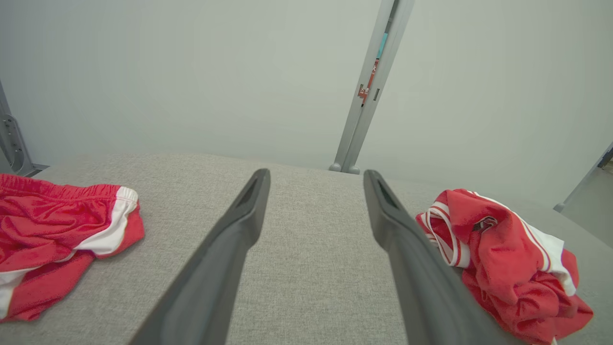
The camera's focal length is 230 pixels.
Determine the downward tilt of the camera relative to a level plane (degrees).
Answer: 31
